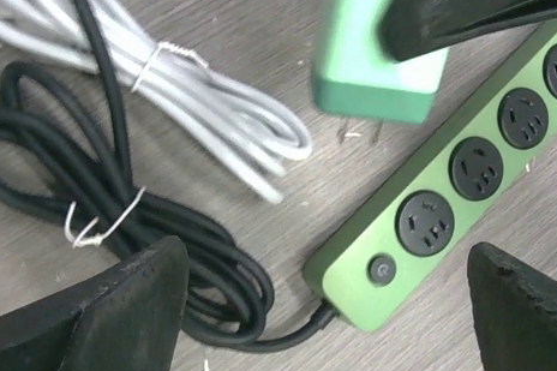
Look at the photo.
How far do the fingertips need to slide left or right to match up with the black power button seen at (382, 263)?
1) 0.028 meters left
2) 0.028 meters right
2) 0.028 meters right
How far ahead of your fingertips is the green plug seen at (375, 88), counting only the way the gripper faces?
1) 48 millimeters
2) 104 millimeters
1) 48 millimeters
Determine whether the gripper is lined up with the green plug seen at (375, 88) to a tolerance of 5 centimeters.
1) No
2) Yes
2) Yes
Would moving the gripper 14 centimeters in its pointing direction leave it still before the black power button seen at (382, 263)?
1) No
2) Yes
1) No
